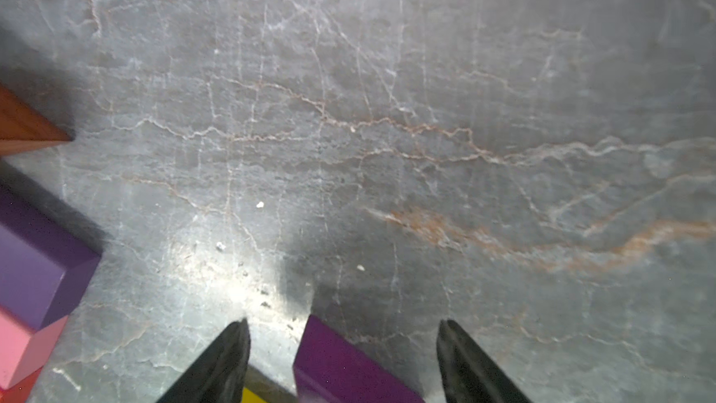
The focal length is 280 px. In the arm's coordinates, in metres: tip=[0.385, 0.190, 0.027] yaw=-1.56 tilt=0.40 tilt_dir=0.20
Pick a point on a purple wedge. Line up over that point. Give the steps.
Purple wedge: pixel (350, 372)
Where the gripper would land: (348, 306)
Offset right in the image ~ 0.002 m
Offset up in the image ~ -0.015 m
Image right, in the arm's axes = (cos(yaw), sin(yaw)) = (cos(-1.56), sin(-1.56)) = (0.011, -1.000)
Image up, in the arm's axes = (-sin(yaw), cos(yaw)) = (1.000, 0.011)
Move = offset right * image right + offset up * image up = 0.002 * (0.011, -1.000) + (-0.015) * (1.000, 0.011) = (-0.015, -0.002) m
Target = tip + move = (0.385, 0.190) + (-0.015, -0.002) = (0.370, 0.188) m
Length of the move = sqrt((-0.015)**2 + (-0.002)**2) = 0.015 m
Already lined up (within 0.02 m)? 0.015 < 0.02, so yes
